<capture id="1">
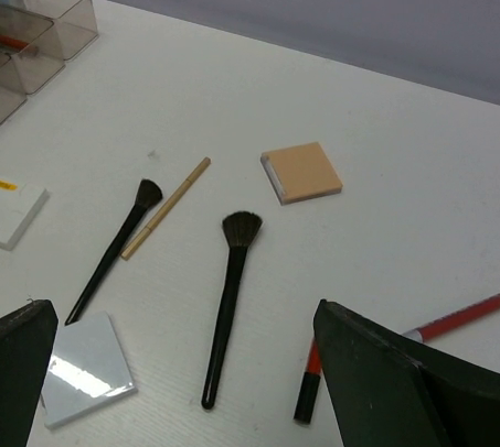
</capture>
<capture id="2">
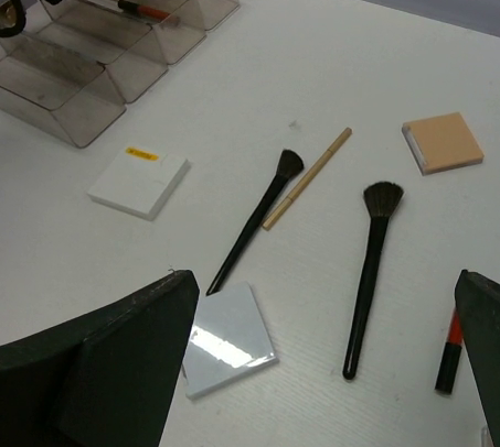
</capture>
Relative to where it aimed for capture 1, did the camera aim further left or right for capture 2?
Left
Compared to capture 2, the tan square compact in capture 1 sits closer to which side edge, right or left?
Left
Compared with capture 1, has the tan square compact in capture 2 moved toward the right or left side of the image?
Right
